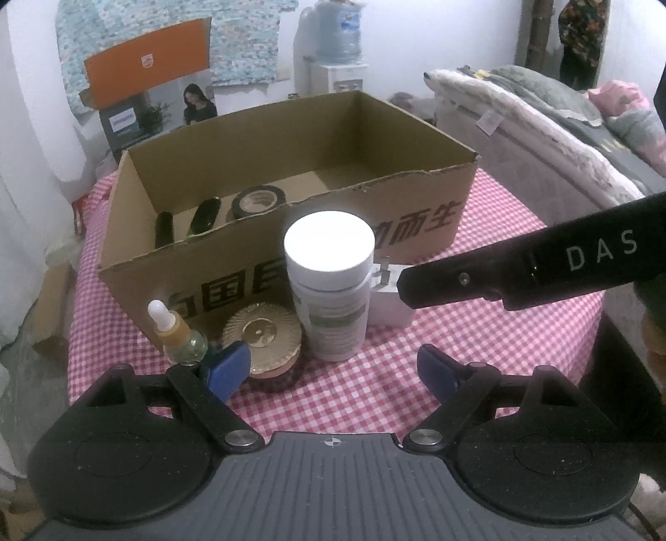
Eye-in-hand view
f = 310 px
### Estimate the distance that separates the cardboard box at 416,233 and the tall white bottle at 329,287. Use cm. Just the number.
13

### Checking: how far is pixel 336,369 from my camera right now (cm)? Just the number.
23

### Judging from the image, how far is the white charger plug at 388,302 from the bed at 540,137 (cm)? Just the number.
57

